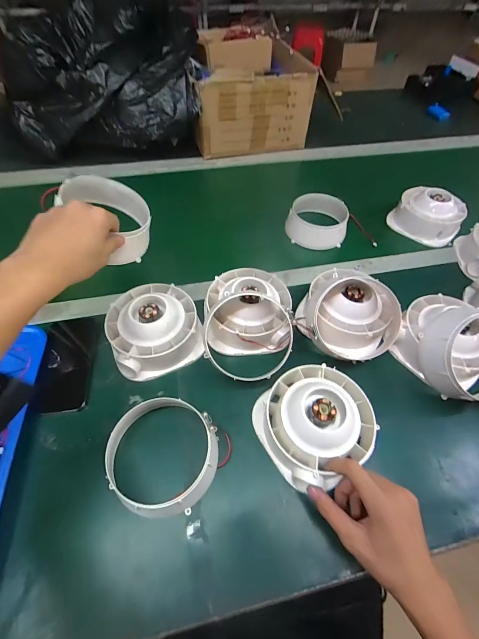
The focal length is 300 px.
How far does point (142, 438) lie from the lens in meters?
0.372

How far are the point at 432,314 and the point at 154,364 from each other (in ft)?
1.352

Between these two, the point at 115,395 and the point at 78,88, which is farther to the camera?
the point at 78,88

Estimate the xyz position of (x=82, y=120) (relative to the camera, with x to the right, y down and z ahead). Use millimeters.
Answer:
(-353, -447, 670)

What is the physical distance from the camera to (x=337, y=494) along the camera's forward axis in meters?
0.344

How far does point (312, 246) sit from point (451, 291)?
0.259 meters

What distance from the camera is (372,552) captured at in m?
0.284

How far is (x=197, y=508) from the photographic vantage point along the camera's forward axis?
13.35 inches

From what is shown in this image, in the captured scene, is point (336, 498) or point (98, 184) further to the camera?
point (98, 184)

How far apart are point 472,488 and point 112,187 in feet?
2.032

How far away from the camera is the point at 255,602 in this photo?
0.303 metres

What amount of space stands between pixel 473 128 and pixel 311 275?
1.095 metres

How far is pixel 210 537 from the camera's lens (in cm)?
32.7

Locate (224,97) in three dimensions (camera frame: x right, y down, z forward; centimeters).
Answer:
(-3.5, -49.7, 66.8)

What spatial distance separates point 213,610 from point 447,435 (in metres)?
0.360

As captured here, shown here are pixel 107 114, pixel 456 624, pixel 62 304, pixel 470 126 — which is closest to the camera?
pixel 456 624

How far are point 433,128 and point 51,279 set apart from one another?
58.21 inches

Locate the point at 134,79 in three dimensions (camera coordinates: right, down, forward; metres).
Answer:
(-0.229, -0.522, 0.650)

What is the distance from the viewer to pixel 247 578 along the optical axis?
1.023 ft

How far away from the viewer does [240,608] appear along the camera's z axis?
299 mm

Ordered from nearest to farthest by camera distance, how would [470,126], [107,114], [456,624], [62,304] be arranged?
[456,624], [62,304], [107,114], [470,126]

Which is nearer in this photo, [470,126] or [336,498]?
[336,498]

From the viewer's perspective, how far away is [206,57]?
0.733 meters
